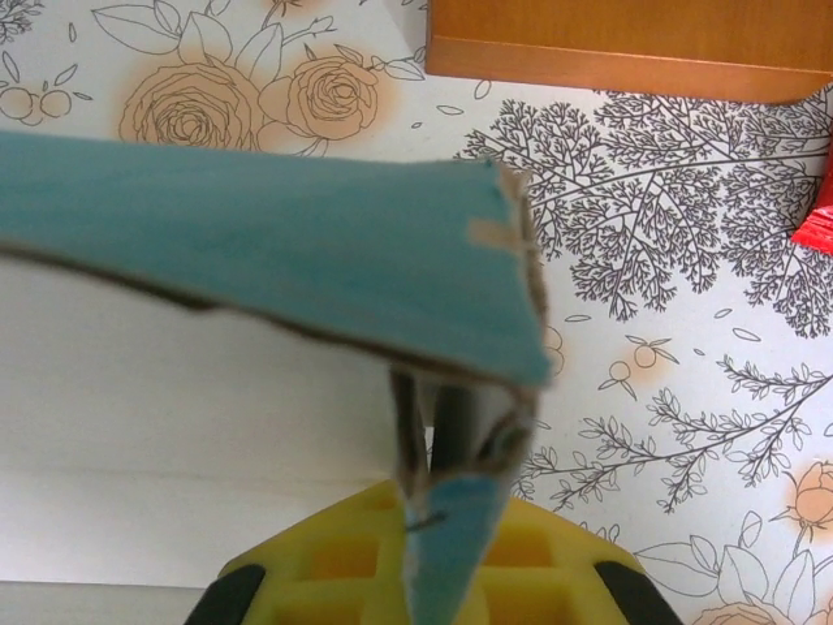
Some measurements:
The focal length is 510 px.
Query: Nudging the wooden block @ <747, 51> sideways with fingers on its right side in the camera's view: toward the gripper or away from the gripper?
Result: Toward the gripper.
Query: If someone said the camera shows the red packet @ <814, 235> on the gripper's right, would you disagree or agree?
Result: Agree.
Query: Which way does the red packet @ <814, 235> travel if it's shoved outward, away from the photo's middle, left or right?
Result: Right.
